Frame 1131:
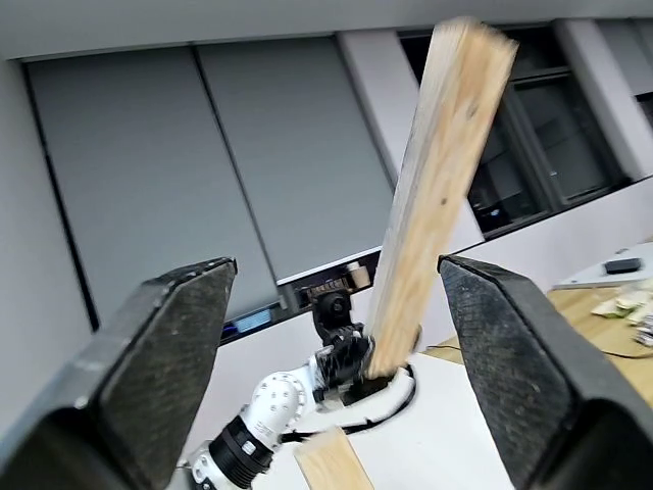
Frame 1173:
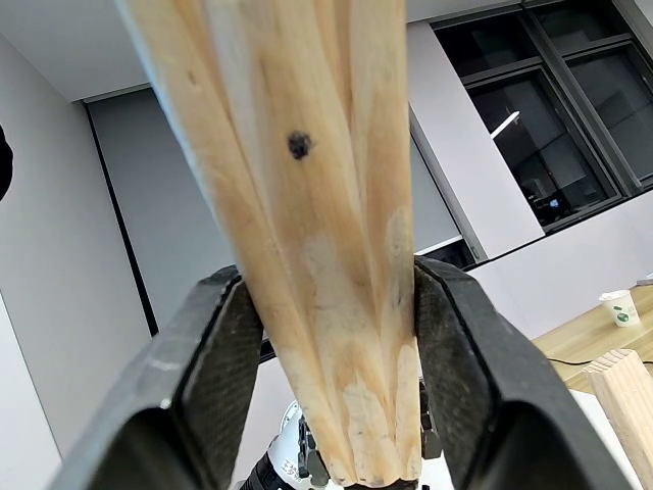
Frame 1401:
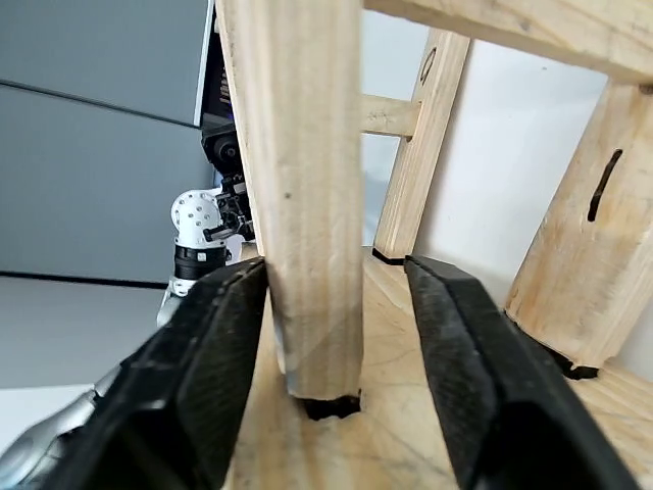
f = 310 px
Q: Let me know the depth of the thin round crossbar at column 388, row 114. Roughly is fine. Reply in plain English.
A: From the viewpoint of this photo, the thin round crossbar at column 388, row 114 is 23 cm away.
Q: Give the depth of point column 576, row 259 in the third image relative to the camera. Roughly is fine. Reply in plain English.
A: Along the camera's viewing axis, point column 576, row 259 in the third image is 13 cm out.
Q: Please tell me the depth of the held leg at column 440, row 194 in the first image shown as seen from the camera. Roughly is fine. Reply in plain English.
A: The z-distance from the camera to the held leg at column 440, row 194 in the first image shown is 18 cm.
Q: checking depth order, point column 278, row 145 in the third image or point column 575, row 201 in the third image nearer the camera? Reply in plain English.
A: For point column 278, row 145 in the third image versus point column 575, row 201 in the third image, closer to the camera is point column 278, row 145 in the third image.
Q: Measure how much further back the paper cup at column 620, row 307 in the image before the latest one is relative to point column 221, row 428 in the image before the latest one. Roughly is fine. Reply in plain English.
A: How much farther the paper cup at column 620, row 307 in the image before the latest one is than point column 221, row 428 in the image before the latest one from the camera: 78 cm.
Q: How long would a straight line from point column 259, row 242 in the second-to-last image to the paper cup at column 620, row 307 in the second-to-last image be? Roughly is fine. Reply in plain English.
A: Point column 259, row 242 in the second-to-last image and the paper cup at column 620, row 307 in the second-to-last image sit about 113 cm from each other.
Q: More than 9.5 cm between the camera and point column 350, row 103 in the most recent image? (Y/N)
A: N
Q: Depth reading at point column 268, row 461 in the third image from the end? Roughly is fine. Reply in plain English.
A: Point column 268, row 461 in the third image from the end is at a depth of 33 cm.
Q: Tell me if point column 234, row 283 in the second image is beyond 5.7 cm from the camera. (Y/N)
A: Y
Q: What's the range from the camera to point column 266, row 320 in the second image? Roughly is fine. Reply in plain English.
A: The camera's distance to point column 266, row 320 in the second image comes out to 8 cm.
